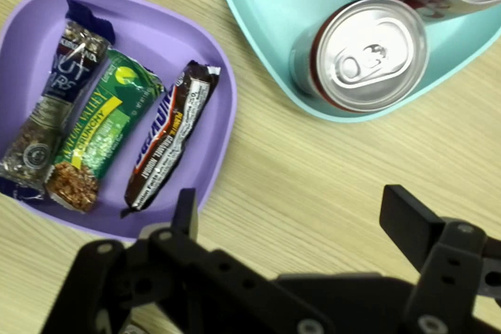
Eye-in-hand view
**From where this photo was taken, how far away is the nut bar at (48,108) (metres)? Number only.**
0.258

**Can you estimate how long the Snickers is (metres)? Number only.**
0.126

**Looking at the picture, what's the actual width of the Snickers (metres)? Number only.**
0.029

